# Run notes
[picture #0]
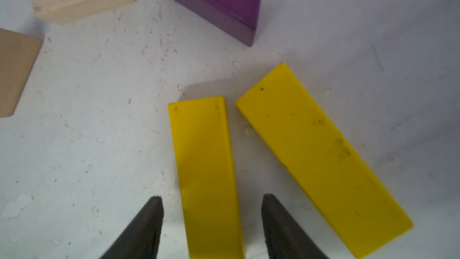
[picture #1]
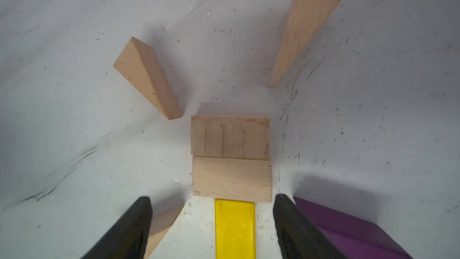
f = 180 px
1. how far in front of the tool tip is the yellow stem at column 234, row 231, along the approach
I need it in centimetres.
Around 2 cm
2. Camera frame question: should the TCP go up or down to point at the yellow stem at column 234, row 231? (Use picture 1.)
Down
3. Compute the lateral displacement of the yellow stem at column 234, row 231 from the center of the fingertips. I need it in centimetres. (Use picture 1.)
Right by 2 cm
